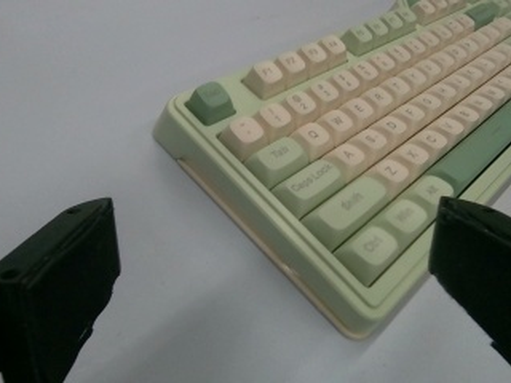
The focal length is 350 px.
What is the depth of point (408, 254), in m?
0.141
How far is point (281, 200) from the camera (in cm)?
15.0
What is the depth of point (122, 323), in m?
0.136
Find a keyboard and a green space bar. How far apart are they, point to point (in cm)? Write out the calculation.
Keyboard: at (388, 117), depth: about 18.6 cm
Green space bar: at (467, 160), depth: about 17.4 cm
Gap in the image plane: about 4.2 cm
Depth gap = 18.6 - 17.4 = 1.2 cm
Straight-line distance = sqrt(gap in the image plane^2 + depth gap^2) = sqrt(4.2^2 + 1.2^2) = 4.4 cm
